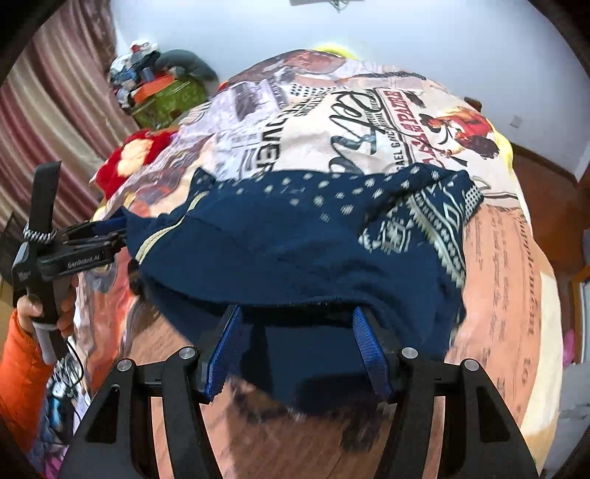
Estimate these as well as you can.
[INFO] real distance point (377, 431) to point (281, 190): 9.7 inches
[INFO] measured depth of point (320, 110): 12.7 inches
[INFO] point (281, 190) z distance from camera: 9.9 inches
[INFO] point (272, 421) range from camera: 4.6 inches
